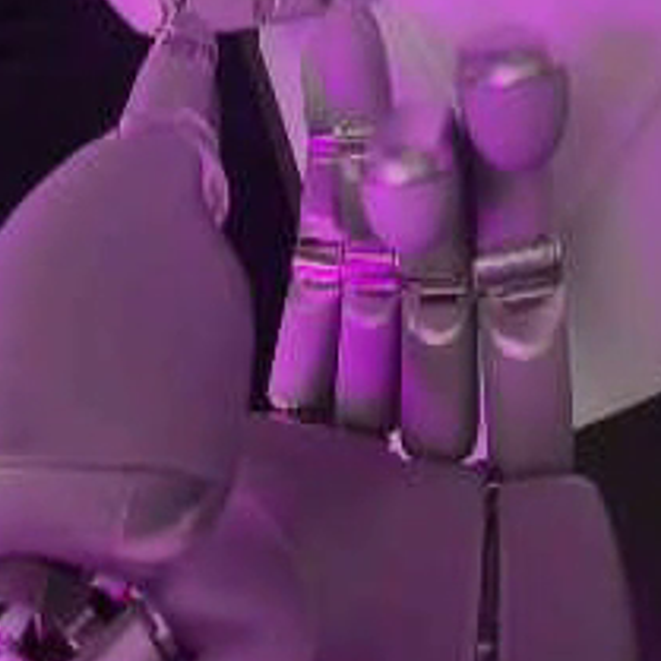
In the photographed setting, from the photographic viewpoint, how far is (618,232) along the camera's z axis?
105mm

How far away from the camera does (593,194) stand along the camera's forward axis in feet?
0.354

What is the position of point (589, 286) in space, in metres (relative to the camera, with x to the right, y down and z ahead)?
(0.080, -0.006, 0.120)

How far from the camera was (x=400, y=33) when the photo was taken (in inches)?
6.52

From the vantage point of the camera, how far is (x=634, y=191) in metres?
0.096

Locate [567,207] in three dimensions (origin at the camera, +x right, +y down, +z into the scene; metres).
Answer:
(0.072, -0.025, 0.116)

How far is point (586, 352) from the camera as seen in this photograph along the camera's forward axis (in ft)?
0.422

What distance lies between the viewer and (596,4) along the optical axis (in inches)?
3.18

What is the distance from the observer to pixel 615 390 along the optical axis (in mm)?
122

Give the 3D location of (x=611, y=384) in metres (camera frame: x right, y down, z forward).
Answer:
(0.088, 0.019, 0.122)

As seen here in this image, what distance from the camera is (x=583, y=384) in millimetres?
133

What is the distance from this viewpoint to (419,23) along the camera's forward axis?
149mm
